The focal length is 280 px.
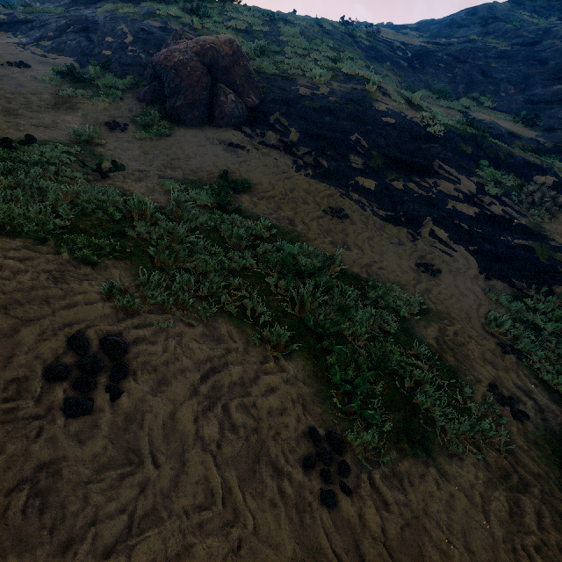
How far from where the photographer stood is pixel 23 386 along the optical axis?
1882 mm

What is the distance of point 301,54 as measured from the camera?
1498 cm

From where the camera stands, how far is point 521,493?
111 inches

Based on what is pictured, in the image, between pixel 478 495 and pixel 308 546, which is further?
pixel 478 495

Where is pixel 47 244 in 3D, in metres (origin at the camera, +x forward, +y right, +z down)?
(3.16, -2.63, -0.41)

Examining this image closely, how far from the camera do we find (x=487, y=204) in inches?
346

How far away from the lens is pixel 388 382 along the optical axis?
3.45m

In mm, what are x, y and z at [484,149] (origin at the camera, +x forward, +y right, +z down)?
(10500, 7596, -4905)

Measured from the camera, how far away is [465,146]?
34.2 feet

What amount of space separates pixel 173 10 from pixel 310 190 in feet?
47.2

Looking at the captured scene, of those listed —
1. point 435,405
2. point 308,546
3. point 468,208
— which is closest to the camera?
point 308,546

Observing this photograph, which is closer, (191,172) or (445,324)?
(445,324)

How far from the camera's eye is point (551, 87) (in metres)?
16.2

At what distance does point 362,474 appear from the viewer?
2.43 m

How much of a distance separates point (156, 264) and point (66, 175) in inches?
119

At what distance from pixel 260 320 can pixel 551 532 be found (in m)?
3.38

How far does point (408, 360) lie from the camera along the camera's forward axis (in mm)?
3947

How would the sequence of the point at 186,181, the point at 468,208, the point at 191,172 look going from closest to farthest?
the point at 186,181 → the point at 191,172 → the point at 468,208

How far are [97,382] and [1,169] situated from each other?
3.99m

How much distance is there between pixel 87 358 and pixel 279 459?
1.70 m

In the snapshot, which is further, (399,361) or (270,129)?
(270,129)

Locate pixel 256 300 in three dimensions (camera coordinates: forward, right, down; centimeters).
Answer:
(382, -33, 27)

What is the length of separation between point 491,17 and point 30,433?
3770 centimetres
